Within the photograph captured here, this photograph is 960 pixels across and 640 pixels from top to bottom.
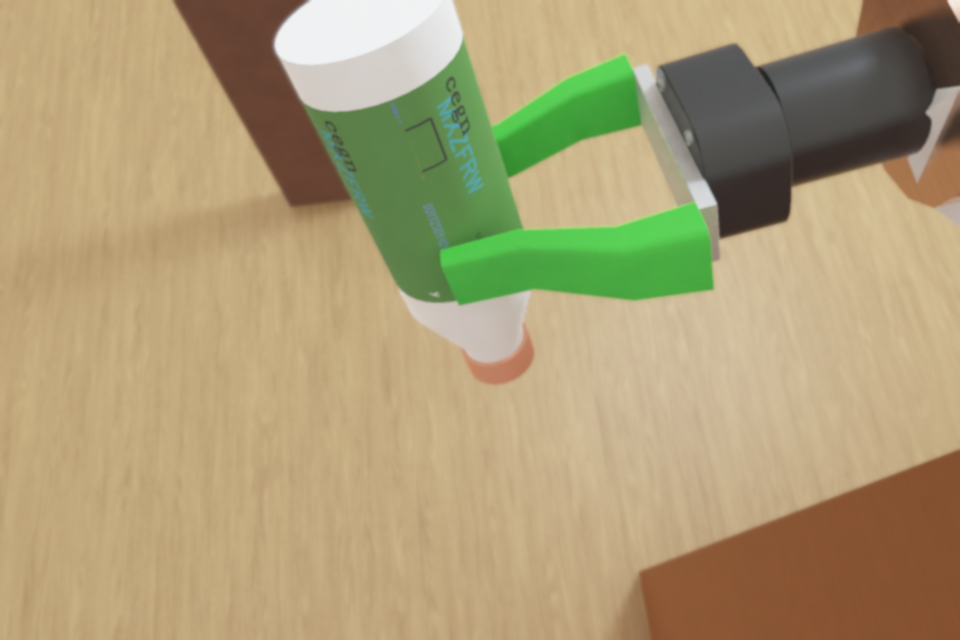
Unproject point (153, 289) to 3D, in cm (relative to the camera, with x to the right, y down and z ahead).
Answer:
(-64.0, -6.0, 147.7)

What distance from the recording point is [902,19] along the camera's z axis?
24.4 cm

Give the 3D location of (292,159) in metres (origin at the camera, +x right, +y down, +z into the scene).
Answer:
(-0.341, -0.292, 1.373)

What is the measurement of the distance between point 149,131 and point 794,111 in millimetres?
1633

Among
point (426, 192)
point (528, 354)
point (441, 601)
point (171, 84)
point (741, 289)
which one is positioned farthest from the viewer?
point (171, 84)

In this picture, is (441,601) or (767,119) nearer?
(767,119)

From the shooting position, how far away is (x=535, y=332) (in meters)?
1.401

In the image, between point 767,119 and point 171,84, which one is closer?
point 767,119

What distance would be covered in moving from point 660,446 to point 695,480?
8.0 cm

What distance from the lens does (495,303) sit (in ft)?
0.897

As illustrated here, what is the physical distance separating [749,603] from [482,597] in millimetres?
660

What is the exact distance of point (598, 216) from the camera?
1.483m

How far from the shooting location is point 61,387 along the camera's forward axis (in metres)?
1.412

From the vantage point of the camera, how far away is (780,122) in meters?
0.227

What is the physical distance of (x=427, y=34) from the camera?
20.5cm

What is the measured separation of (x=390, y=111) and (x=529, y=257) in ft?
0.205

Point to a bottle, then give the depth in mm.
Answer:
[413, 156], 224 mm

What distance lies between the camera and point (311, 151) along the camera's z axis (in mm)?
1356
